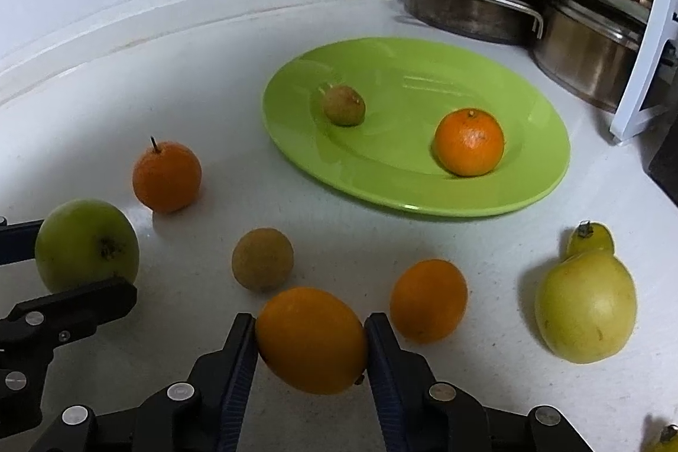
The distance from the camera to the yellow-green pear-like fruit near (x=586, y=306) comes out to 0.11 m.
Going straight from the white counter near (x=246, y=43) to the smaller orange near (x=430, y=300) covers 0.34 m.
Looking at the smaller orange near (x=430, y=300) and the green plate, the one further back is the green plate.
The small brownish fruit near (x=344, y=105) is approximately 0.03 m in width.
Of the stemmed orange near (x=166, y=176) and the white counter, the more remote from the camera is the white counter.
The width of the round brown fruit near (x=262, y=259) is 0.03 m.
